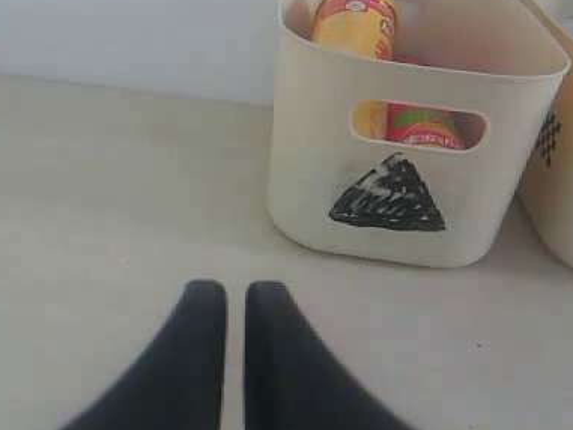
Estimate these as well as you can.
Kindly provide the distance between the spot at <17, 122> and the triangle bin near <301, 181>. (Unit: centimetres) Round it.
I get 26 centimetres.

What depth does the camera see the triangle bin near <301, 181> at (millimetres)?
It's about 457 millimetres away.

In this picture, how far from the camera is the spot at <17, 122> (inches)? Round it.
The spot at <17, 122> sits about 23 inches away.

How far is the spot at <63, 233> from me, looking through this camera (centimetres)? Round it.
47 centimetres from the camera.

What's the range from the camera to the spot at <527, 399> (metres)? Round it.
Maybe 0.40 metres.

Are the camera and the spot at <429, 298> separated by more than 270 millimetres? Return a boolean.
True

